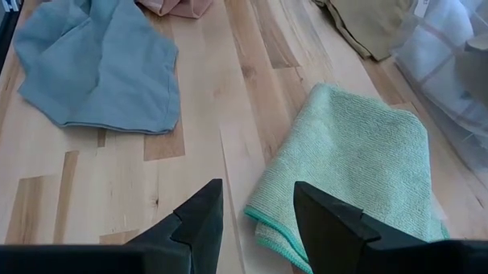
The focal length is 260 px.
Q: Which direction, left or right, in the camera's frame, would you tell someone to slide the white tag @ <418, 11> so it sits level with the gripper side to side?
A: left
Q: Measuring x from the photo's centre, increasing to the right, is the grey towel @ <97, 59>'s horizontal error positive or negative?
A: negative
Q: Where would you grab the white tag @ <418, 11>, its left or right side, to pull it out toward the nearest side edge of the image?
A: right
